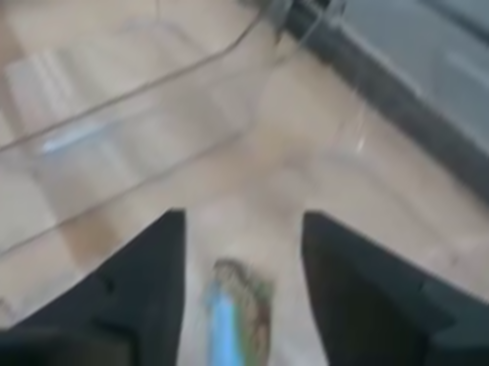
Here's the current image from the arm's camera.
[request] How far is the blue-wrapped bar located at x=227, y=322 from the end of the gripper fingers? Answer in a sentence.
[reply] That's about 137 millimetres.
